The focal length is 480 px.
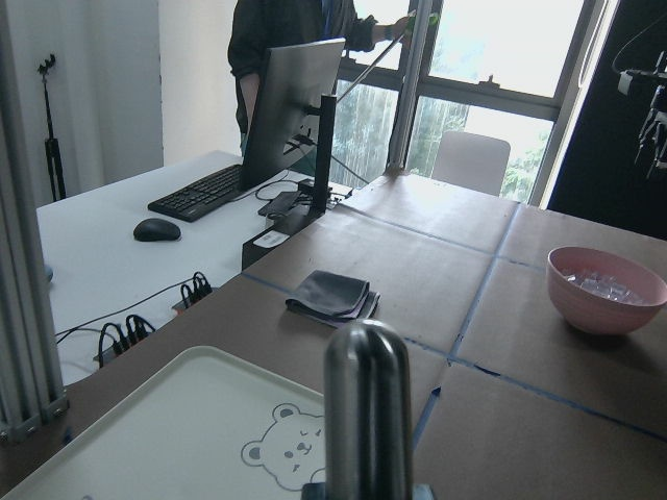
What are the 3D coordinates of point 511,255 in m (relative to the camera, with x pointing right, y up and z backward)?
(0.395, -0.006, -1.082)

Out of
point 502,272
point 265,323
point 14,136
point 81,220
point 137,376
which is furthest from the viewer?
point 81,220

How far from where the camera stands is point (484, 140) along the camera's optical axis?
235.8 cm

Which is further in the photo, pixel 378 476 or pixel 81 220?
pixel 81 220

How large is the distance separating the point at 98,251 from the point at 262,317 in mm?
527

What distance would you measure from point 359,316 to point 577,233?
746mm

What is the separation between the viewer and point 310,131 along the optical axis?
1.40 meters

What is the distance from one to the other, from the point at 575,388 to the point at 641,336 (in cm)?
23.8

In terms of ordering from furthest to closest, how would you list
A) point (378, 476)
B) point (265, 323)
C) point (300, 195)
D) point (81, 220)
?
point (300, 195), point (81, 220), point (265, 323), point (378, 476)

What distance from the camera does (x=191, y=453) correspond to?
537mm

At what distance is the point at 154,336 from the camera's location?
2.316 feet

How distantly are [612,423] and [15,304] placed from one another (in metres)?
0.73

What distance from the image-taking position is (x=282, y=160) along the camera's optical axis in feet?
4.22

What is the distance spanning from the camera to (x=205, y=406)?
1.967ft

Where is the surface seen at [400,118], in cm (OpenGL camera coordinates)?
(20.0, 40.4, -145.4)

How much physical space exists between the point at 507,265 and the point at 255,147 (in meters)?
0.61

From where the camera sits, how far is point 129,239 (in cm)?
115.6

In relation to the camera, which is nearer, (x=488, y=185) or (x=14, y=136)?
(x=14, y=136)

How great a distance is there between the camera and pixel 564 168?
84.63 inches

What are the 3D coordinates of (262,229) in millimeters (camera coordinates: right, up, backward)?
(-191, 62, -1285)

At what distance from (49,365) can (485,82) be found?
2621 mm

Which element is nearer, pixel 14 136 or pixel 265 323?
pixel 14 136

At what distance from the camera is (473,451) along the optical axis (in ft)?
1.92
